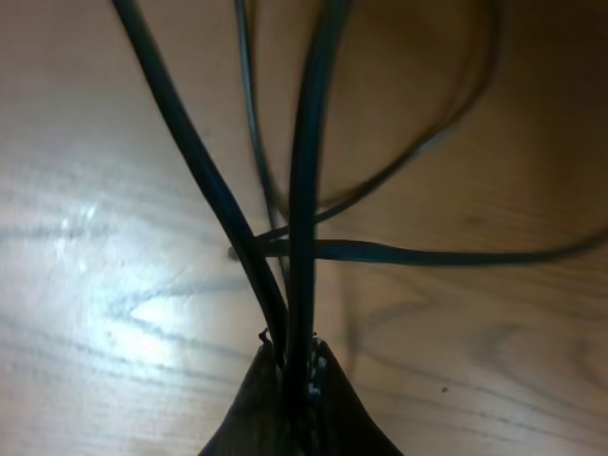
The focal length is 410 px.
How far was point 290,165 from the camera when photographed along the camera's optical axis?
0.705 feet

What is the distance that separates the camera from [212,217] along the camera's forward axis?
0.216 metres

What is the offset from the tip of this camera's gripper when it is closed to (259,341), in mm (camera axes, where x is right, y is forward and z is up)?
(-23, 153, -34)

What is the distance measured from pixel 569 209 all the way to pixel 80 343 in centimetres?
30.2

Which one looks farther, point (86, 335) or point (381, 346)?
point (381, 346)

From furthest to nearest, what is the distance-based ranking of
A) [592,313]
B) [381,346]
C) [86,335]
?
1. [592,313]
2. [381,346]
3. [86,335]

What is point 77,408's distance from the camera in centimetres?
23.7

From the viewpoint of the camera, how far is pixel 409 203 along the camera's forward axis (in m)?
0.237

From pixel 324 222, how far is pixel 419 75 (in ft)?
0.299

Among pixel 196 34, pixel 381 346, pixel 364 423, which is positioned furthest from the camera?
pixel 381 346

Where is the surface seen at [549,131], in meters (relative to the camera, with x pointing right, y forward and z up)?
(0.140, 0.240, 0.055)

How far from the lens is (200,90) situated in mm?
195

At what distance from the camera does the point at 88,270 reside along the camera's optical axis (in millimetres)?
212

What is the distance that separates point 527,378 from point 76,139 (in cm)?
32.7

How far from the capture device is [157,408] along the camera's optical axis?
0.248 m

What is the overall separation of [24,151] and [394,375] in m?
0.251

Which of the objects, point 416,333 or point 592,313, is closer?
point 416,333

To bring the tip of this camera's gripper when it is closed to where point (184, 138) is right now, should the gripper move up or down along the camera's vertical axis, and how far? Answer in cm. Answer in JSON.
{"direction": "up", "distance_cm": 7.9}

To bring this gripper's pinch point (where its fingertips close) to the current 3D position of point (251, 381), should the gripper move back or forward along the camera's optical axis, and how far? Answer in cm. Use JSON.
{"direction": "back", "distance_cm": 2.1}

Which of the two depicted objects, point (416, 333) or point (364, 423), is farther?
point (416, 333)

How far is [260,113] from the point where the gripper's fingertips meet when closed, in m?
0.144

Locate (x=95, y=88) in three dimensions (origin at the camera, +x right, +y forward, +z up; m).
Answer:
(-0.097, 0.185, 0.065)

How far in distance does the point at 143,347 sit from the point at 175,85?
0.481 ft

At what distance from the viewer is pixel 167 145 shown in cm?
20.0

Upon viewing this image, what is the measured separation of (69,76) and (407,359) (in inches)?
9.90

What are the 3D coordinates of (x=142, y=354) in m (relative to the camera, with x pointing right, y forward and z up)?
(-0.094, 0.234, -0.073)

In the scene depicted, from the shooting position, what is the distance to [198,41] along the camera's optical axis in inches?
7.39
